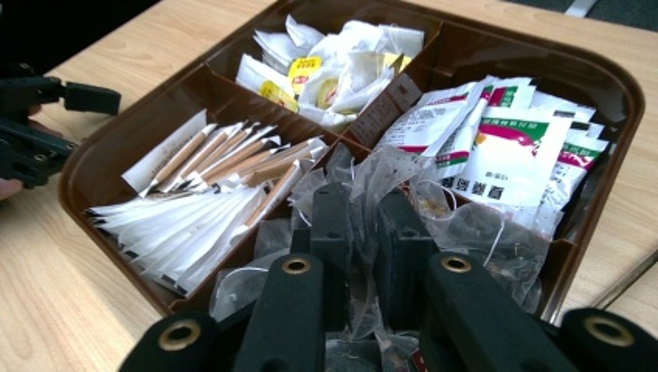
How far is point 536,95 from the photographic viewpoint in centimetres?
21.8

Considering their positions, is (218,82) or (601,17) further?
(601,17)

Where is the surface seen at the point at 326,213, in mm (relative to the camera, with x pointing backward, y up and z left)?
(-89, -7, 0)

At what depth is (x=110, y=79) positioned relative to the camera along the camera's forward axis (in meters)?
0.348

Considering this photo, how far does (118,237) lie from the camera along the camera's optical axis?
17.7 cm

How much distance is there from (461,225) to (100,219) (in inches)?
7.53

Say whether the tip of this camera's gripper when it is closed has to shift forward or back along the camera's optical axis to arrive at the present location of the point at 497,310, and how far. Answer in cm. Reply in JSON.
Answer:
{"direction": "back", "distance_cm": 5.5}

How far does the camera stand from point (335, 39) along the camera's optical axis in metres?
0.259

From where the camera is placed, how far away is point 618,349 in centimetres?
5.0

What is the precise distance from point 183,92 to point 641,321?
0.306 metres

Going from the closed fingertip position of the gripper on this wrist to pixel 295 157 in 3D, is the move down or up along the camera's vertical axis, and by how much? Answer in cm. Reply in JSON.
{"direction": "up", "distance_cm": 2.3}

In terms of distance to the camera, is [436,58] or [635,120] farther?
[436,58]

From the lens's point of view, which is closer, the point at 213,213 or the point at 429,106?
the point at 213,213

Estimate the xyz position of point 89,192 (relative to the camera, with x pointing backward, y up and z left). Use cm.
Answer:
(-20.0, -0.4, 14.3)

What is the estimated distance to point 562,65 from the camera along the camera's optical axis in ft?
0.682

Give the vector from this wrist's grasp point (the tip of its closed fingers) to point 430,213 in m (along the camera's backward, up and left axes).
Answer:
(-0.049, -0.007, -0.040)

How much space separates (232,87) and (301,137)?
0.069 m

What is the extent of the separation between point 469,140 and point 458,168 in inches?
0.78

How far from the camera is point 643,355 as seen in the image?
49mm

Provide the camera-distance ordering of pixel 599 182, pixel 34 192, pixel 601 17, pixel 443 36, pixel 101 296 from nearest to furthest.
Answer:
1. pixel 599 182
2. pixel 101 296
3. pixel 443 36
4. pixel 34 192
5. pixel 601 17

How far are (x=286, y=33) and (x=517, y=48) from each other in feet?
0.578

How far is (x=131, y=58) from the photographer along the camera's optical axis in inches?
14.44

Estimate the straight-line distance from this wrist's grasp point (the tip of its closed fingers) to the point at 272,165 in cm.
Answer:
9.0

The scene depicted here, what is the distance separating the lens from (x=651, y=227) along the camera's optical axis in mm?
200

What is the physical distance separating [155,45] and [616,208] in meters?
0.441

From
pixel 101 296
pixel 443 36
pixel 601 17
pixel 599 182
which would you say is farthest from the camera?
pixel 601 17

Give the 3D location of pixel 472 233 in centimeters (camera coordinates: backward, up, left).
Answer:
(-15.3, -2.2, -6.5)
